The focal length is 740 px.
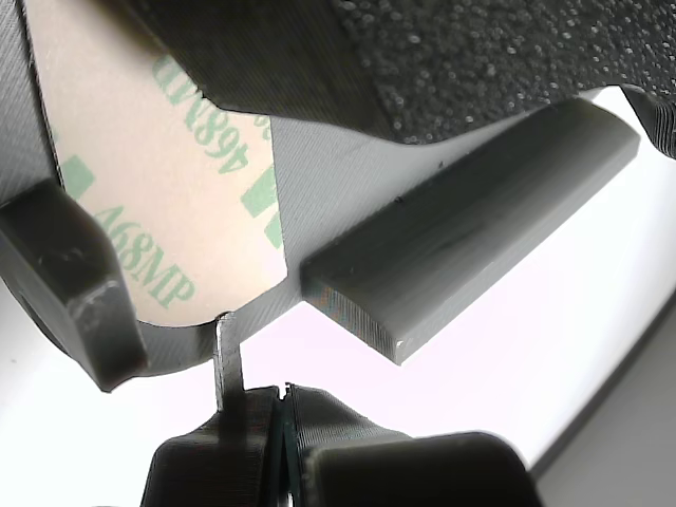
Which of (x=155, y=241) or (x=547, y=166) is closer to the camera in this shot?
(x=155, y=241)

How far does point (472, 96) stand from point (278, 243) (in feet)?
0.176

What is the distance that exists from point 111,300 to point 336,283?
0.057 meters

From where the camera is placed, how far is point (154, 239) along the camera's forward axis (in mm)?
91

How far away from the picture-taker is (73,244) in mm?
65

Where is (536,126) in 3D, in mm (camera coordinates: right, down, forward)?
(40, -31, 152)

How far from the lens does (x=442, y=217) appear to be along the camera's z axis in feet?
0.422

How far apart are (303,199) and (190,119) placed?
0.029m

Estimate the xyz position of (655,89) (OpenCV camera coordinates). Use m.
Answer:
(0.032, -0.019, 0.068)

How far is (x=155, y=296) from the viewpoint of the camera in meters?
0.096

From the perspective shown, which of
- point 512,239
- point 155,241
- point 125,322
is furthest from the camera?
point 512,239

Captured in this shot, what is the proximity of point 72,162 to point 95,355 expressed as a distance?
24mm

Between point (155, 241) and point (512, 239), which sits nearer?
point (155, 241)

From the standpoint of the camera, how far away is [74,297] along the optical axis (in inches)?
2.39

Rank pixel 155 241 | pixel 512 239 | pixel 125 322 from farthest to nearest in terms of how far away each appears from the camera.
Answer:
1. pixel 512 239
2. pixel 155 241
3. pixel 125 322

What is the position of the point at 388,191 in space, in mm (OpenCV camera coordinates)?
(7, -14, 128)

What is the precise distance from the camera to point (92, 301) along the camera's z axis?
62mm

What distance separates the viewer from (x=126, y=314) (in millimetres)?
65

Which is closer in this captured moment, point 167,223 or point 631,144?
point 167,223

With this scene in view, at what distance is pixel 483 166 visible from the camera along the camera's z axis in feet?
0.459

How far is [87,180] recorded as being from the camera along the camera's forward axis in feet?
0.256
